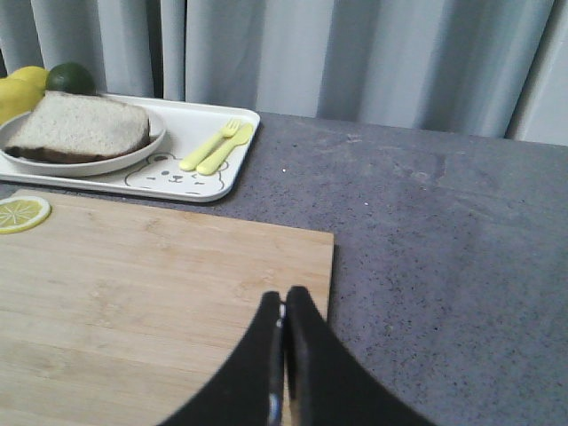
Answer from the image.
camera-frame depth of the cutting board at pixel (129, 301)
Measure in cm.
33 cm
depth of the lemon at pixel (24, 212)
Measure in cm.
41 cm
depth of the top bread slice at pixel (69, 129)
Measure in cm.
51 cm
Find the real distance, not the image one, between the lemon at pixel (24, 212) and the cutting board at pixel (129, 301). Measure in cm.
16 cm
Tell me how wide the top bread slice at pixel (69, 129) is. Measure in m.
0.14 m
